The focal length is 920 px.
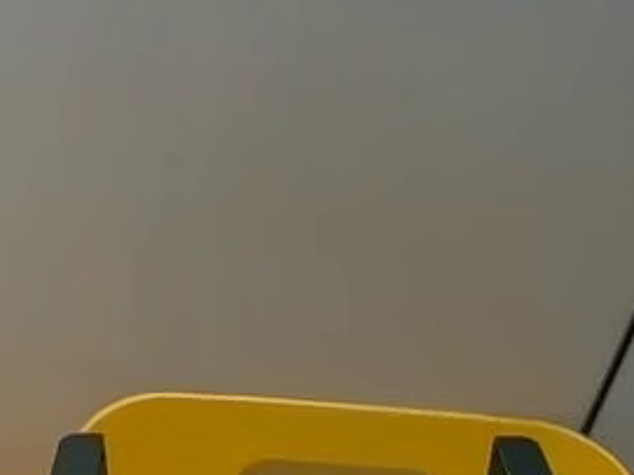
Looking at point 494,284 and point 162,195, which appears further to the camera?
point 494,284

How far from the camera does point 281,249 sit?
0.303 m

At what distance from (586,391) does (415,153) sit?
0.125 meters

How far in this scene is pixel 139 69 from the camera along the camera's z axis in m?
0.264

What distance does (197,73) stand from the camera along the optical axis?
0.266m

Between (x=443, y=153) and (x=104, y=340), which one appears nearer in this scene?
(x=443, y=153)

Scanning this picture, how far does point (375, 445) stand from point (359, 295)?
7.1cm

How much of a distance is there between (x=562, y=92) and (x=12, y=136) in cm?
16.4

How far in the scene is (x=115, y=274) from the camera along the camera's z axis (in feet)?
1.004

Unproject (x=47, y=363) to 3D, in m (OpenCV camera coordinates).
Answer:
(-0.098, 0.046, 0.327)

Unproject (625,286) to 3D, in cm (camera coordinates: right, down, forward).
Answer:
(10.4, 1.7, 31.9)

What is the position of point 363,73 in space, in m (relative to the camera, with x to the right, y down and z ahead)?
(0.013, -0.047, 0.269)

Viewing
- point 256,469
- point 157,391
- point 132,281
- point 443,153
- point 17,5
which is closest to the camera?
point 17,5

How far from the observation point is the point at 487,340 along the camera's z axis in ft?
1.082

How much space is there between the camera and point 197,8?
0.837 feet

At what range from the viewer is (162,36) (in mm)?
259

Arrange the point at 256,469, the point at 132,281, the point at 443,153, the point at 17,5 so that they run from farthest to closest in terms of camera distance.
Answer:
1. the point at 256,469
2. the point at 132,281
3. the point at 443,153
4. the point at 17,5

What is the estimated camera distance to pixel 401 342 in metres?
0.329

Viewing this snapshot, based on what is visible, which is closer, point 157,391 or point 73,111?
point 73,111

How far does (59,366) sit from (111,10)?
13.8 centimetres

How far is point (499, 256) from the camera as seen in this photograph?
1.012ft

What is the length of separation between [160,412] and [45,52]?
14.1 cm

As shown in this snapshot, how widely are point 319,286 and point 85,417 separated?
10.8cm
